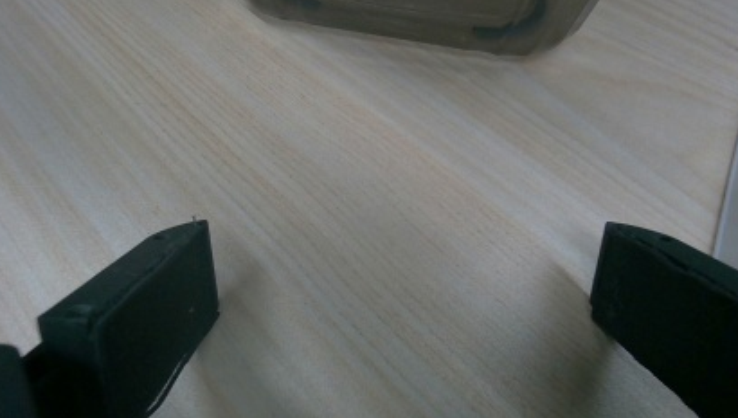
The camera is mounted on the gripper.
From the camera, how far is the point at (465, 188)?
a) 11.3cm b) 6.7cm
a
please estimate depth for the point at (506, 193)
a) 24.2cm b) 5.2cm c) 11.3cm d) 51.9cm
c
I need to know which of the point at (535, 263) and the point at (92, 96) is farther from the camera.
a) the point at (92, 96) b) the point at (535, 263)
a
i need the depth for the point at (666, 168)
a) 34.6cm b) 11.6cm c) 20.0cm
b
